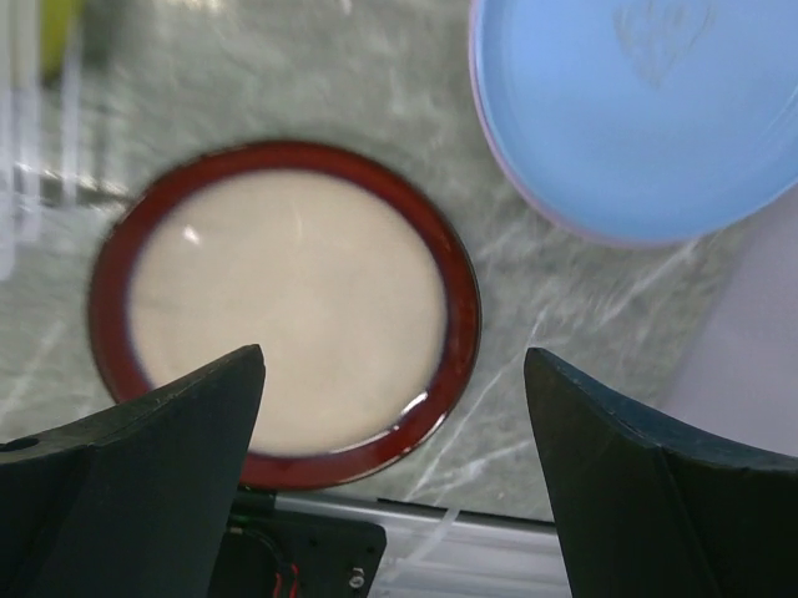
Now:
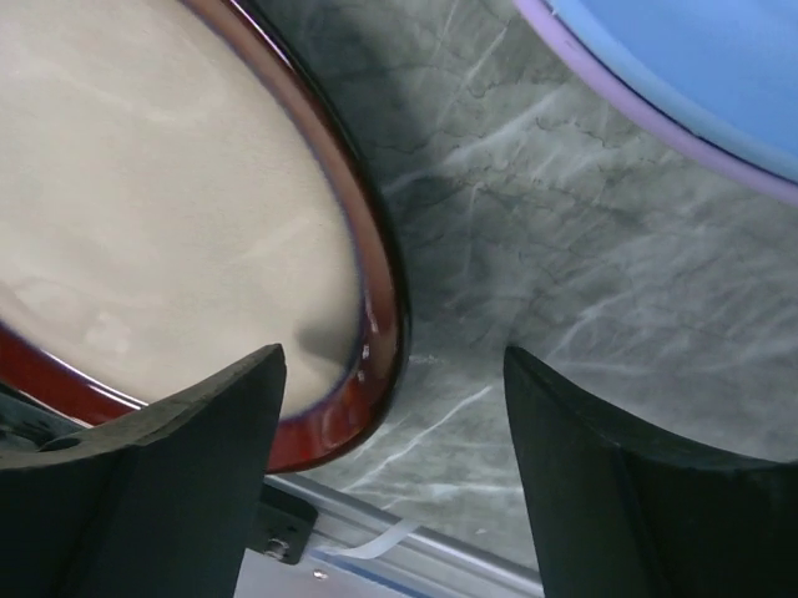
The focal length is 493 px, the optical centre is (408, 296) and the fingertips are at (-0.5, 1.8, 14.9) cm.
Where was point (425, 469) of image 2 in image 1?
[465, 451]
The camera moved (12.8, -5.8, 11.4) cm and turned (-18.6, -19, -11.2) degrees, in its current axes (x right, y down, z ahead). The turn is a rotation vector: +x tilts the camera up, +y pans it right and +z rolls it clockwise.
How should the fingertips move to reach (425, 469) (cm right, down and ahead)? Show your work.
Match in image 1: (465, 451)
Lens distortion: small
With the camera's turn undone = (465, 451) rotated by (18.6, 19, 11.2) degrees = (618, 317)
Shift in x = 618 − 425 = 193 px
Pixels from centre = 618 − 408 = 210 px
Depth = (focal length × move right − pixels from centre × move ahead) / shift = (493 × 12.8 − 210 × 11.4) / 193 = (6310.4 − 2394) / 193 = 3916.4 / 193 = 20.3 cm
Right of the camera = (x − centre x) × depth / focal length = (425 − 408) × 20.3 / 493 = 0.7 cm
Down from the camera = (y − centre y) × depth / focal length = (469 − 296) × 20.3 / 493 = 7.1 cm
From the fingertips = (right, down, depth) − fingertips = (0.7, 7.1, 20.3) − (-0.5, 1.8, 14.9) = (1.2, 5.3, 5.4) cm
Between the fingers? no
